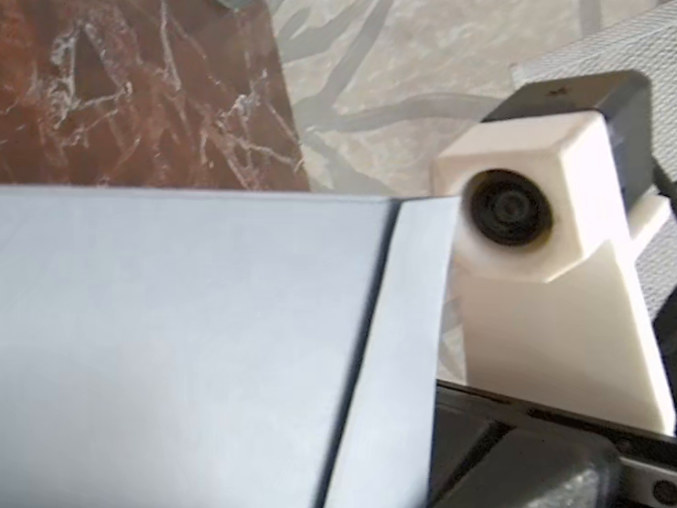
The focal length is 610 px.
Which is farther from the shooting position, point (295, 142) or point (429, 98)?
point (429, 98)

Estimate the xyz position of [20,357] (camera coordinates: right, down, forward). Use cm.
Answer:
(-4.0, 1.2, 7.0)

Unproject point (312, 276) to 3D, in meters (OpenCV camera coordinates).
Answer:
(-0.005, 0.004, 0.111)

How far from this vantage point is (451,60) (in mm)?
759

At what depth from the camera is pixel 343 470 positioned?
12.5 cm

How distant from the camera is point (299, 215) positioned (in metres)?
0.11

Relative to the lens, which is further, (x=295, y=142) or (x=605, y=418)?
(x=295, y=142)

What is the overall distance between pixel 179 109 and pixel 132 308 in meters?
0.38

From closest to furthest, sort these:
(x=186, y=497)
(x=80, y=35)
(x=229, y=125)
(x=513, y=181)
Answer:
1. (x=186, y=497)
2. (x=513, y=181)
3. (x=80, y=35)
4. (x=229, y=125)

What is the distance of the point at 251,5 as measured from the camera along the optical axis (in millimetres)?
652

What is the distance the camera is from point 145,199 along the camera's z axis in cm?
8.2

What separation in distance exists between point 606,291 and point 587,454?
3.7cm

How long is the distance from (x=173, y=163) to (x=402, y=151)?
0.41 m

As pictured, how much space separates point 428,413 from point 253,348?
0.190ft

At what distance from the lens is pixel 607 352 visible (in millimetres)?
184

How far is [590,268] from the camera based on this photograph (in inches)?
6.87

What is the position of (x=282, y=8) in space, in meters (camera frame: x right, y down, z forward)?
(-0.077, -0.275, 0.796)

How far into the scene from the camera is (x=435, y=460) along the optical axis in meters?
0.17

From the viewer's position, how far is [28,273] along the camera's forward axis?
7.0 centimetres

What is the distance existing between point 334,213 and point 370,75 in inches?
27.13

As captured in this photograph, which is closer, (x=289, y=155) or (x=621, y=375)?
(x=621, y=375)

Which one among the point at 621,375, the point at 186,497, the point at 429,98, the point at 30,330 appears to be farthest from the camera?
the point at 429,98
